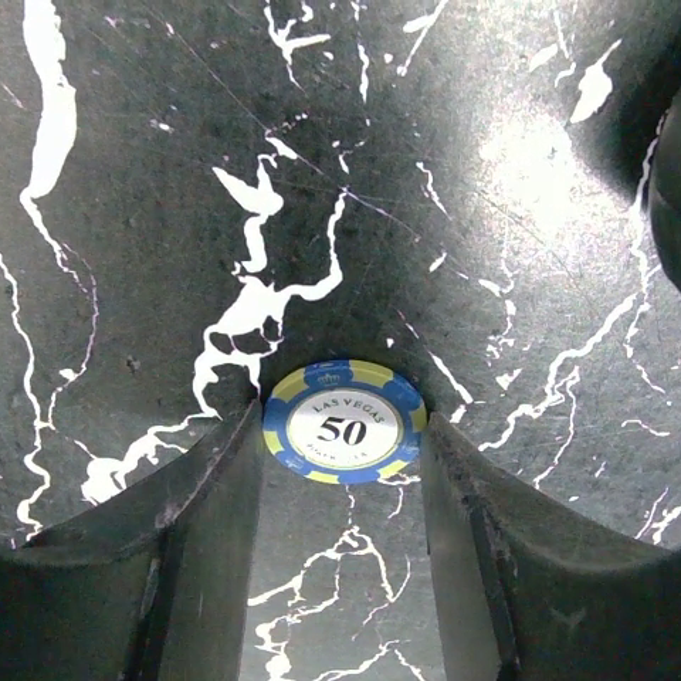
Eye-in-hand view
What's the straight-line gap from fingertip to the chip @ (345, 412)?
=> 7 mm.
